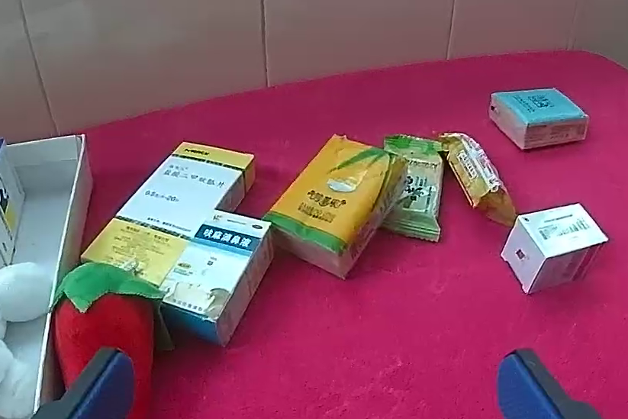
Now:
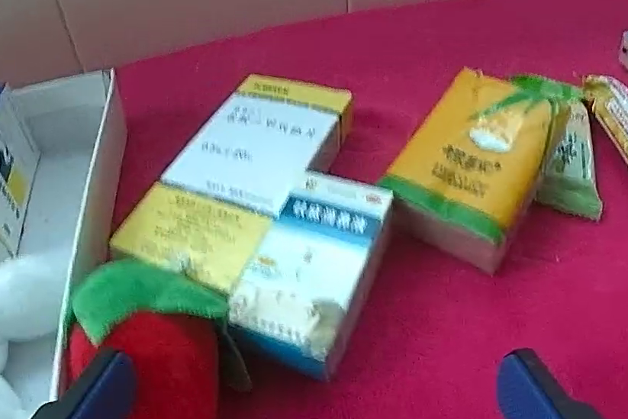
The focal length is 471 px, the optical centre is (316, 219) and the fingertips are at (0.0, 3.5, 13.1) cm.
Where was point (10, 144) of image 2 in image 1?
[6, 185]
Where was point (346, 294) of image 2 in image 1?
[233, 286]
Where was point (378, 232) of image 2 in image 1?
[258, 247]
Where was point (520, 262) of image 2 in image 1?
[367, 270]
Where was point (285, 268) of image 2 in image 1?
[195, 269]
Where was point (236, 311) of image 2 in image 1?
[164, 295]
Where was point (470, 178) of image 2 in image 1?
[323, 211]
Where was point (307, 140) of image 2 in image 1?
[218, 189]
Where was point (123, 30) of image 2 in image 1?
[89, 97]
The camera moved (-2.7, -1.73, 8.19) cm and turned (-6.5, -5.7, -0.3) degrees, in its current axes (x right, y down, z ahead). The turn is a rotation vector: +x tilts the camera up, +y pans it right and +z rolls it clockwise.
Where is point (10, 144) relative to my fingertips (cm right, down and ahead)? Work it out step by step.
Same point in image 1: (6, 185)
Lens distortion: too large to triangulate
Depth ≈ 19.5 cm
Right of the camera ≈ -15.2 cm
Down from the camera ≈ -3.7 cm
From the fingertips = (right, down, depth) - fingertips = (-15.2, -3.7, 19.5) - (0.0, 3.5, 13.1) = (-15.2, -7.2, 6.4) cm
Between the fingers? no
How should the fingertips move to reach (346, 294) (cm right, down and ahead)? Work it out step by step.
Same point in image 1: (233, 286)
Lens distortion: small
Without the rotation = (233, 286) rotated by (6.5, 5.7, 0.3) degrees = (281, 231)
Shift in x = 281 - 346 = -65 px
Pixels from centre = 281 - 316 = -35 px
Depth = (focal length * move right - pixels from centre * move ahead) / shift = (471 * (-2.7) - (-35) * 8.19) / (-65) = (-1271.7 - (-286.65)) / (-65) = -985.05 / (-65) = 15.2 cm
Right of the camera = (x - centre x) * depth / focal length = (346 - 316) * 15.2 / 471 = 1.0 cm
Down from the camera = (y - centre y) * depth / focal length = (294 - 219) * 15.2 / 471 = 2.4 cm
From the fingertips = (right, down, depth) - fingertips = (1.0, 2.4, 15.2) - (0.0, 3.5, 13.1) = (1.0, -1.1, 2.1) cm
Between the fingers? no
